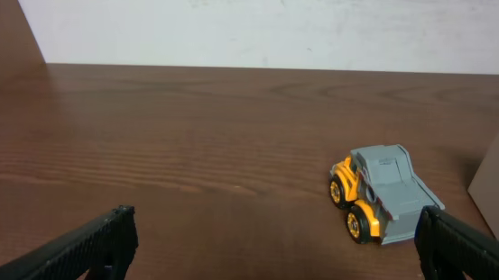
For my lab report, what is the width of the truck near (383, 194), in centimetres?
The truck near (383, 194): about 7.7 cm.
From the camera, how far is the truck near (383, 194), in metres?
Somewhere near 0.243 m.
